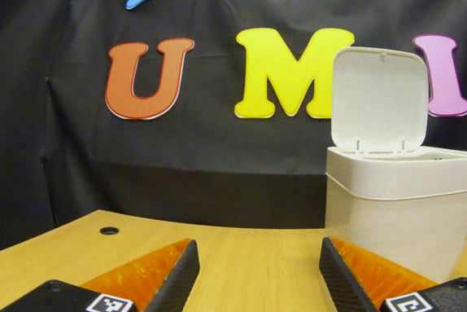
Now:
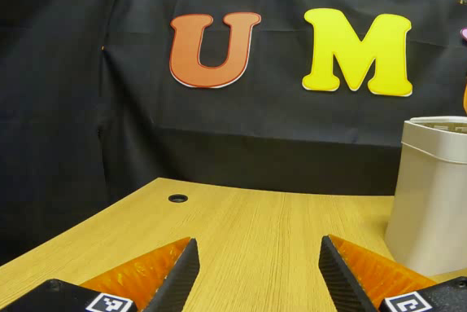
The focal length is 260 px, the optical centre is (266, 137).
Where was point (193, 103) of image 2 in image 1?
[126, 135]
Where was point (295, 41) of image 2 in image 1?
[228, 66]
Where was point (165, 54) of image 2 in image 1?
[102, 85]
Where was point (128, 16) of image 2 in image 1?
[71, 46]
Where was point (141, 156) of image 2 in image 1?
[83, 187]
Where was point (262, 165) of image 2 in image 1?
[195, 199]
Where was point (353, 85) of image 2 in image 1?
[290, 110]
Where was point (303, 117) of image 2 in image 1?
[236, 147]
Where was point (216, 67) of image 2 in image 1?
[148, 97]
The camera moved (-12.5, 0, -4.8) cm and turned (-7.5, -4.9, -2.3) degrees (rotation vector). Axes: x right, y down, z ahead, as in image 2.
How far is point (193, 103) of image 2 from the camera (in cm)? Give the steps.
In image 1: (126, 135)
Lens distortion: too large to triangulate
Depth ≈ 73.7 cm
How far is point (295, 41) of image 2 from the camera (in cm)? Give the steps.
In image 1: (228, 66)
Lens distortion: too large to triangulate
Depth ≈ 71.1 cm
